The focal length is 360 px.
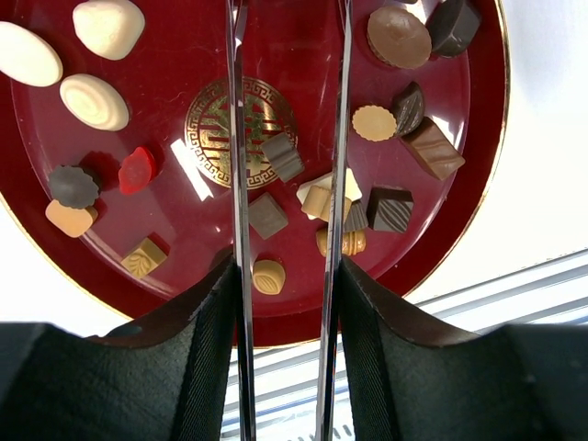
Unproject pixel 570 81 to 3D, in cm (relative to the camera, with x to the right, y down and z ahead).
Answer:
(16.3, -8.3, 21.1)

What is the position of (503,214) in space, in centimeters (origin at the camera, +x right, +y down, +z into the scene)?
(14.4, -0.5, 24.6)

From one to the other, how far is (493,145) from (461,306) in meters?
0.13

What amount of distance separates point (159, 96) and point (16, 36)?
7.4 centimetres

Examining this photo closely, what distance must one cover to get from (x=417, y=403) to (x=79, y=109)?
226mm

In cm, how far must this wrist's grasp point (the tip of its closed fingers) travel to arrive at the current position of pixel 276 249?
10.7

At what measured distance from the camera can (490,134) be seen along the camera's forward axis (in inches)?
8.01

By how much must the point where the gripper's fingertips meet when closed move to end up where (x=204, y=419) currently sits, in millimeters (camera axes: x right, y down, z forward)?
(-19, 31, -60)

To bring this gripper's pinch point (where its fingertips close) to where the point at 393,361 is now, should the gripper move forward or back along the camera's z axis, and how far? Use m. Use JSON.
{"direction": "back", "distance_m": 0.080}

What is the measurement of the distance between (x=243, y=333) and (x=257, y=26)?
0.538ft

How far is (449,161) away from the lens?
0.21m

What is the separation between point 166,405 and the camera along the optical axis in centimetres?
6.4

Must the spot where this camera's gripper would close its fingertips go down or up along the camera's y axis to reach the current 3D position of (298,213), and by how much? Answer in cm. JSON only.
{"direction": "up", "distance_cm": 2.4}

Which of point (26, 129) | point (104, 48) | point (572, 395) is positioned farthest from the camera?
point (26, 129)

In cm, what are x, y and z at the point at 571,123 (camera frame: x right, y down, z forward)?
(17.1, -6.1, 22.1)

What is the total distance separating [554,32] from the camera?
201 millimetres

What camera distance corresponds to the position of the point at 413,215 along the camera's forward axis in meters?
0.24

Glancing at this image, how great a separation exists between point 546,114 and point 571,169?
4.3cm

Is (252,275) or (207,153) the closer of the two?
(207,153)

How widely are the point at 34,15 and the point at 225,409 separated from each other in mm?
325

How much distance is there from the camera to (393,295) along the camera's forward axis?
0.339ft

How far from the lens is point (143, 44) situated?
0.670 ft

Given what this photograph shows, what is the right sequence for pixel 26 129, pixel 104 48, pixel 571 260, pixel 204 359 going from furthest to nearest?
1. pixel 571 260
2. pixel 26 129
3. pixel 104 48
4. pixel 204 359

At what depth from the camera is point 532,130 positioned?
0.22 meters

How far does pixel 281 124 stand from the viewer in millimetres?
220

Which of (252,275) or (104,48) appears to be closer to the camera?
(104,48)

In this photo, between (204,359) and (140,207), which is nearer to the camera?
(204,359)
